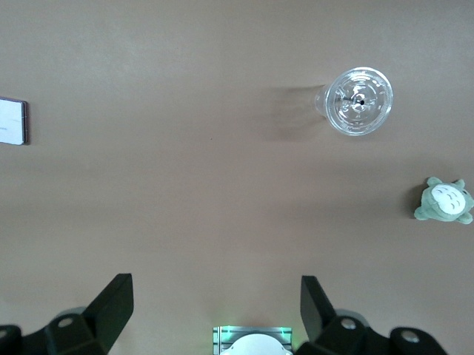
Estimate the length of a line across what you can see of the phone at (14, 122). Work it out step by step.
Real span ≈ 8.7 cm
Edges: (14, 99), (14, 144)
Span in pixels = 144 - 99 = 45 px
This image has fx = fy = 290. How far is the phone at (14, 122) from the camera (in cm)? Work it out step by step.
Depth = focal length × real span / span in pixels = 290 × 8.7 / 45 = 56.1 cm
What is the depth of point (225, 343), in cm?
72.5
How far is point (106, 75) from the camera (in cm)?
54.2
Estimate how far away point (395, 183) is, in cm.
60.1
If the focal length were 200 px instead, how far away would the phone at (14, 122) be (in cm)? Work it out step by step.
Depth = focal length × real span / span in pixels = 200 × 8.7 / 45 = 38.7 cm
